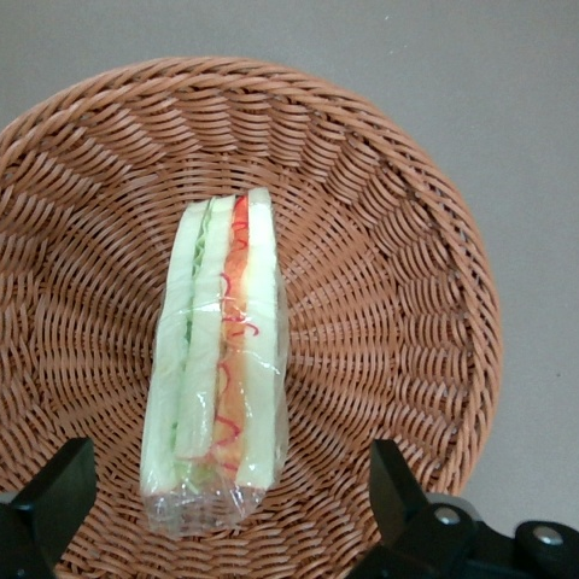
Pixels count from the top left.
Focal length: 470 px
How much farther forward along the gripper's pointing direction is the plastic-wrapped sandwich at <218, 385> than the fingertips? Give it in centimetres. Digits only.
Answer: 1.3
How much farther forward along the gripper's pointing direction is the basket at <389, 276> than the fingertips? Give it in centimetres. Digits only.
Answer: 11.7
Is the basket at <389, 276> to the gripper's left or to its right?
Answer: right
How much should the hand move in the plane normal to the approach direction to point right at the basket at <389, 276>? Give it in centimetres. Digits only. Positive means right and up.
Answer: 8.1, 4.5
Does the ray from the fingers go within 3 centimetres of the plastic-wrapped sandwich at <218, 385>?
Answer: yes
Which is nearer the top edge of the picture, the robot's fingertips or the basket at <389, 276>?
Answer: the basket at <389, 276>
